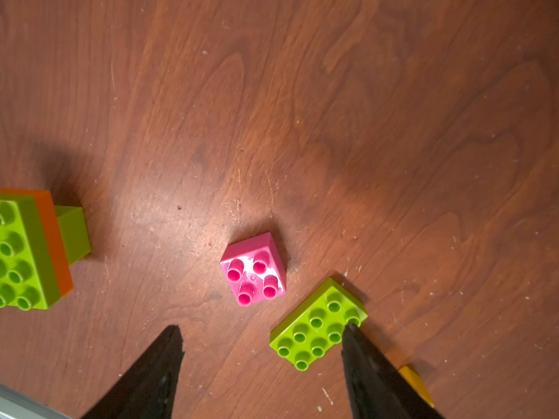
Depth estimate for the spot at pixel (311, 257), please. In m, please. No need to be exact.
0.16 metres
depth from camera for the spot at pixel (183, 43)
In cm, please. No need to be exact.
12 centimetres
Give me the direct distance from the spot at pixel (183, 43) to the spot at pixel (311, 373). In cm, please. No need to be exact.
23 centimetres
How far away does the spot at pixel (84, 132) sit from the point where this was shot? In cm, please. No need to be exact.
14 centimetres
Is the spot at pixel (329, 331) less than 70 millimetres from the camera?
no
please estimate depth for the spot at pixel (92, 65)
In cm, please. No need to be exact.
12 centimetres
